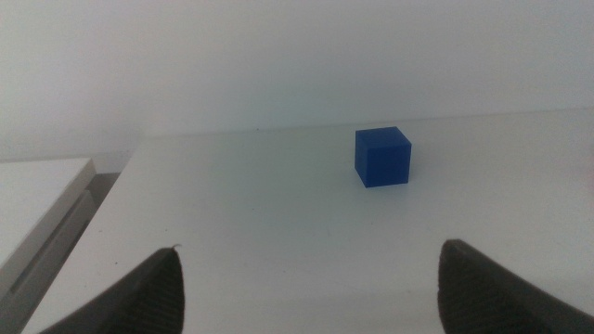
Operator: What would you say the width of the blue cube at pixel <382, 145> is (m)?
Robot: 0.061
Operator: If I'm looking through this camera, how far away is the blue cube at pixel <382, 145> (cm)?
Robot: 45.5
